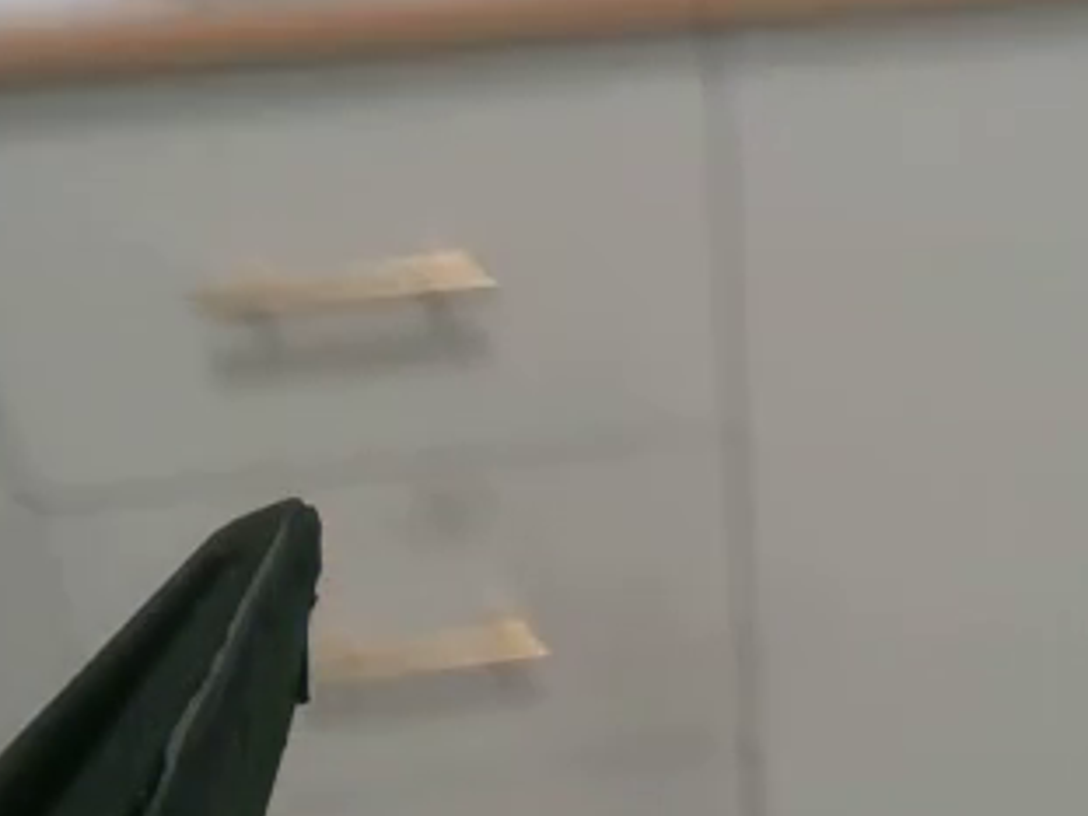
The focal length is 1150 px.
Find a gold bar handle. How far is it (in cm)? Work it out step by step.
Position in the image: (435, 274)
Edge pixels: (198, 306), (479, 268)
Apparent span = √((479 − 198)² + (306 − 268)²) = 284 px
Real span ≈ 14.9 cm
Depth = focal length × real span ÷ apparent span = 1150 × 14.9 ÷ 284 = 60.3 cm
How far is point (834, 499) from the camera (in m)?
0.72
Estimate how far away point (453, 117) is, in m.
0.58
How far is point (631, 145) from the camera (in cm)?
59.6
